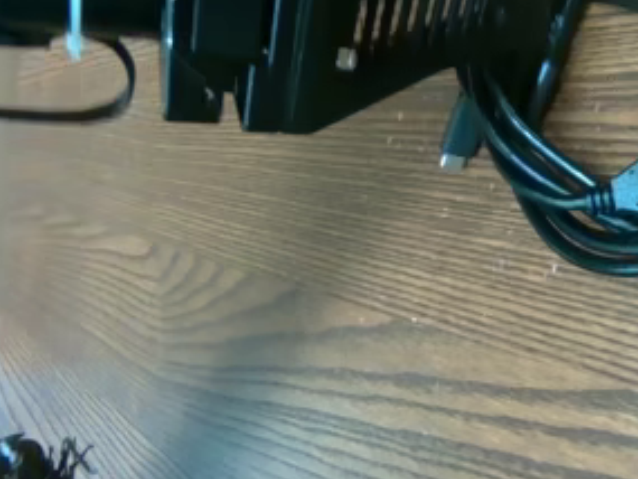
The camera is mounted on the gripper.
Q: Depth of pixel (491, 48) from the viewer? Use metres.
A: 0.198
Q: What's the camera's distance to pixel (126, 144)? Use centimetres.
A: 55.6
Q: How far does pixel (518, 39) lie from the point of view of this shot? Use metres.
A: 0.202
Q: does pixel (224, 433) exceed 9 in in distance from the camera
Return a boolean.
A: True
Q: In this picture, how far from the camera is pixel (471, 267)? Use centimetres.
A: 24.9
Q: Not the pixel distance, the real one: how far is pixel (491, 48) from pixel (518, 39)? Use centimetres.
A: 1.1
